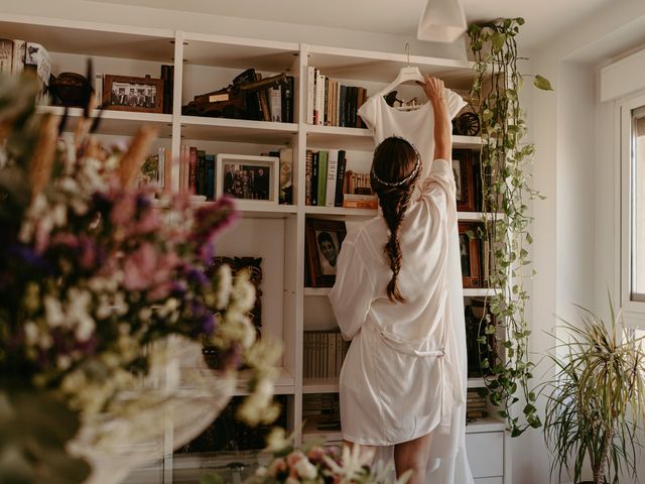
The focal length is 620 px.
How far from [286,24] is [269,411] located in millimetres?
2898

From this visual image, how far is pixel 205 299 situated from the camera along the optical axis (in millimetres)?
679

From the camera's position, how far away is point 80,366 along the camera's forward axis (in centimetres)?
55

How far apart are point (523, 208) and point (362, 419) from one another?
131 cm

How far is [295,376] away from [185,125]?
4.05 ft

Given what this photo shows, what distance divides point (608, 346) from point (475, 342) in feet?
2.16

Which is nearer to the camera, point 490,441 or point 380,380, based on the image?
point 380,380

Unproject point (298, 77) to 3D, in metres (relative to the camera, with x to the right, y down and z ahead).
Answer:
(-0.11, -0.77, 2.91)

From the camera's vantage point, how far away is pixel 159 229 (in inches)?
23.8

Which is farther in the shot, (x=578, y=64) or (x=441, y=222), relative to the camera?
(x=578, y=64)

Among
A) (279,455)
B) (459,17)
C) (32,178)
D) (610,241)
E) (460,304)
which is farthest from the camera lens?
(610,241)

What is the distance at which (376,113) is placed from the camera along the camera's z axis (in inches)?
114

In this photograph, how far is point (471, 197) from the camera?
313 centimetres

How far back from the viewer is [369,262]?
7.70ft

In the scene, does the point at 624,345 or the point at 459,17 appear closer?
the point at 459,17

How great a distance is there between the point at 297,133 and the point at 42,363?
2401mm

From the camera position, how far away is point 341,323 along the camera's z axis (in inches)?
99.1

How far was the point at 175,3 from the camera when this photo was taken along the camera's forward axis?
3029mm

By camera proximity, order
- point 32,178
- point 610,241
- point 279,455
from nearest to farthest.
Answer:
point 32,178 → point 279,455 → point 610,241

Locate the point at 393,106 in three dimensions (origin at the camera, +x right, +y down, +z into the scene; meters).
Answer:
(0.35, -0.67, 3.08)

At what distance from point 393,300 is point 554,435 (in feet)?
5.32

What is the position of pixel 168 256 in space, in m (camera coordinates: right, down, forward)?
(-0.14, 0.01, 0.59)

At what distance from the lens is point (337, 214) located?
293 centimetres
